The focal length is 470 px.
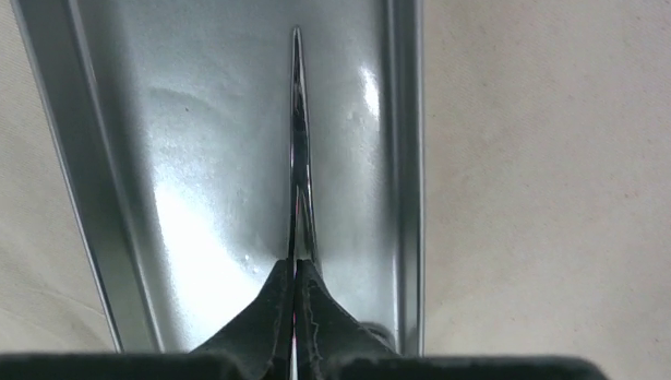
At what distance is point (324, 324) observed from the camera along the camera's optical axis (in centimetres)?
8.9

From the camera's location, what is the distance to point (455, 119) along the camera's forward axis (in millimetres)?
142

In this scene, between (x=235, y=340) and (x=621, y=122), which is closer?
(x=235, y=340)

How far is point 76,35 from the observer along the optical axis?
12.5 centimetres

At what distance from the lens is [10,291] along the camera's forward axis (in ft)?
0.487

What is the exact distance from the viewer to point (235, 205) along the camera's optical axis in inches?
5.74

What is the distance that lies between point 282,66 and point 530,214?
91 mm

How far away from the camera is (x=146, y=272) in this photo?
0.152 m

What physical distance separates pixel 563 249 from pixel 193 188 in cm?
12.2

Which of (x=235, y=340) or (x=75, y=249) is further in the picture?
(x=75, y=249)

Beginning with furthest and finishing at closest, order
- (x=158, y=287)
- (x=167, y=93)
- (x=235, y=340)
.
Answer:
(x=158, y=287), (x=167, y=93), (x=235, y=340)

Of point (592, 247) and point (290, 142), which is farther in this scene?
point (592, 247)

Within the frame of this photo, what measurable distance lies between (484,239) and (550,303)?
0.121ft

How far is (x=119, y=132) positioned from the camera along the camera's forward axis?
135 millimetres

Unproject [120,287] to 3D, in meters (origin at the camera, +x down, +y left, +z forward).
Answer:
(0.033, 0.072, 0.151)

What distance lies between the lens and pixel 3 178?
136 millimetres

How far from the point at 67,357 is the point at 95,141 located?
0.386ft

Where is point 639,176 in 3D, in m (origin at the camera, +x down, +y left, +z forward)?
(-0.004, -0.094, 0.154)

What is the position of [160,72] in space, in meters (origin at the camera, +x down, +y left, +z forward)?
(-0.033, 0.049, 0.130)

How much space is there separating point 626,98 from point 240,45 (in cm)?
11.2

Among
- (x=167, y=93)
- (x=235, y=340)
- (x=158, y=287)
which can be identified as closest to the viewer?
(x=235, y=340)

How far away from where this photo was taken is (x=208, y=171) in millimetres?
141

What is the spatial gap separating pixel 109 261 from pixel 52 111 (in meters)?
0.049
